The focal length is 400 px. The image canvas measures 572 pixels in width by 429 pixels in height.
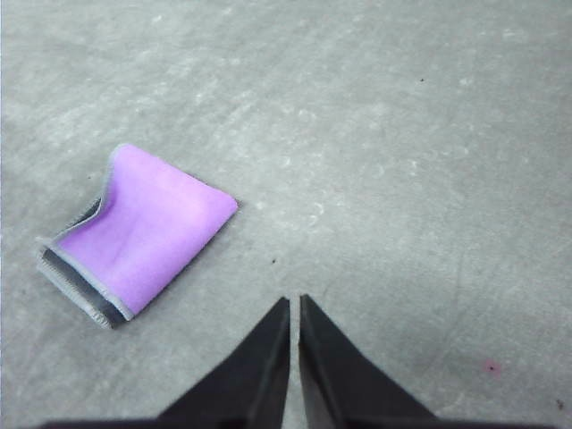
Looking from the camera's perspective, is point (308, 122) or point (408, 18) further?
point (408, 18)

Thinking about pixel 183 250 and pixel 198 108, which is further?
pixel 198 108

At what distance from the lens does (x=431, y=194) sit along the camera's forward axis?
1.062 ft

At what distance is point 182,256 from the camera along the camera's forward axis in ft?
1.001

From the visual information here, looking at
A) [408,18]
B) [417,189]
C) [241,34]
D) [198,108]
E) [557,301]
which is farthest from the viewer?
[241,34]

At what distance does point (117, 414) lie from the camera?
0.260 meters

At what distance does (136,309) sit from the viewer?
28.5 cm

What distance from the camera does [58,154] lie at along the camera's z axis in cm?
42.7

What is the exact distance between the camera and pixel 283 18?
20.46 inches

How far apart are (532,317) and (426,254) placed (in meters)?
0.075

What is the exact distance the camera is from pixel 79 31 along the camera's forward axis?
588 millimetres

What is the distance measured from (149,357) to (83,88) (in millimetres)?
366

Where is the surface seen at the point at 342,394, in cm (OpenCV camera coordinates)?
(0.9, 3.3, 7.3)

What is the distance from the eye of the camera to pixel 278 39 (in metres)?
0.492

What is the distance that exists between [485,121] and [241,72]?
0.866 ft

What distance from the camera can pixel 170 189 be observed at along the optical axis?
32.0 cm

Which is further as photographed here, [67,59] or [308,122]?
[67,59]

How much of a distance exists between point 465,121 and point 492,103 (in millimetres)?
35

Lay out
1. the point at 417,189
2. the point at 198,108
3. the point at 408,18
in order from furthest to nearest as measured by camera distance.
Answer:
the point at 408,18 > the point at 198,108 > the point at 417,189

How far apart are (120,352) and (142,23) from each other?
47.2 centimetres

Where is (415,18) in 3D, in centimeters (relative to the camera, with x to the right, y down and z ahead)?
(14.1, -22.7, 47.3)

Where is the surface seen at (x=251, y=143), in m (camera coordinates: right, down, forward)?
(-0.041, -0.068, 0.391)

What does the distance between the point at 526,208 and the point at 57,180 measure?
42.1 centimetres
